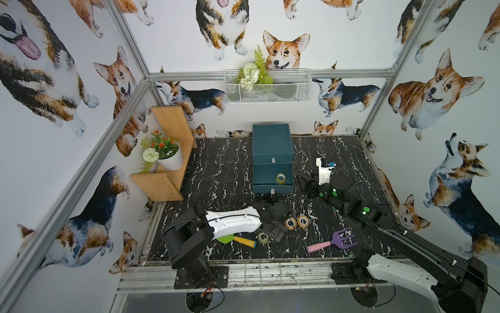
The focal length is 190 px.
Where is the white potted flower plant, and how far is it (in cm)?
(157, 149), 88.9 cm
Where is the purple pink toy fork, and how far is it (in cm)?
(338, 241), 83.9 cm
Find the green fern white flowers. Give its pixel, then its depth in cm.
(251, 73), 80.4 cm
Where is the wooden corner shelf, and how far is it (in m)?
(164, 184), 0.839 m
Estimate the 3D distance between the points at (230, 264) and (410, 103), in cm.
106.0
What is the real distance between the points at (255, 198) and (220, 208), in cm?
17.3
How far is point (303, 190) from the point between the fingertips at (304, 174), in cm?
9.2
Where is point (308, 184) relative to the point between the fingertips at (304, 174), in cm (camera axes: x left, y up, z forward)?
0.7, -2.4, -9.2
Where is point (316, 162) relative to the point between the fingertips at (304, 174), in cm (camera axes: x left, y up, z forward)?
-2.3, 4.8, -8.3
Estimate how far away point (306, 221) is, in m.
0.90
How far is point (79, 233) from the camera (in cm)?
58.3
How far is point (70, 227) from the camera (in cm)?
55.5
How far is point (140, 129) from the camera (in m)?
0.89
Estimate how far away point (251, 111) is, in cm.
114.0
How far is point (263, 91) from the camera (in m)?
0.88
